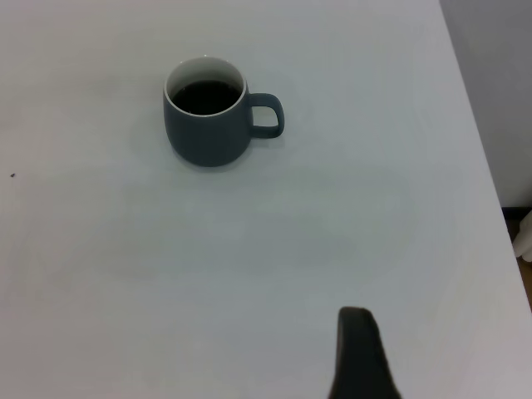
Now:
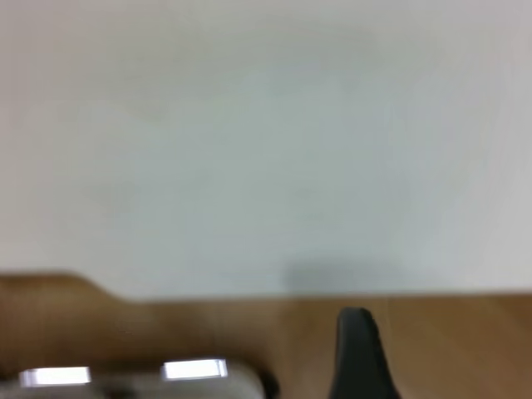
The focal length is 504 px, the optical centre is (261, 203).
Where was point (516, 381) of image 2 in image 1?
out of view
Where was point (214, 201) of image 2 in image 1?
[175, 343]
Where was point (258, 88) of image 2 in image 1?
[219, 243]
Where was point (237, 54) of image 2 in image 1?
[201, 216]
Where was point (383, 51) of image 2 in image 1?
[323, 215]
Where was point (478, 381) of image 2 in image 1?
out of view
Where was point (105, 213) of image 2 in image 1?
[69, 356]
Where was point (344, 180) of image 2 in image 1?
[295, 323]
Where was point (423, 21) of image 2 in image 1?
[354, 192]
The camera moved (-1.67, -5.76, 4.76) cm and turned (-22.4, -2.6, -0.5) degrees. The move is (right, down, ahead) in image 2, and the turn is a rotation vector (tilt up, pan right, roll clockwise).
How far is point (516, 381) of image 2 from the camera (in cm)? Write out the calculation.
Match in image 1: out of view, so can't triangulate
Depth ≈ 41.7 cm
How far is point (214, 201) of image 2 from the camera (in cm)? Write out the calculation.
Match in image 1: (175, 343)
Lens distortion: small
Without the rotation = (175, 343) rotated by (22.4, 2.6, 0.5) degrees = (200, 141)
Shift in y = 141 − 201 = -60 px
Pixels from centre = 141 − 203 = -62 px
Depth = (focal length × move down − pixels from centre × move ahead) ÷ shift = (504 × (-5.76) − (-62) × 4.76) ÷ (-60) = (-2903.04 − (-295.12)) ÷ (-60) = -2607.92 ÷ (-60) = 43.5 cm
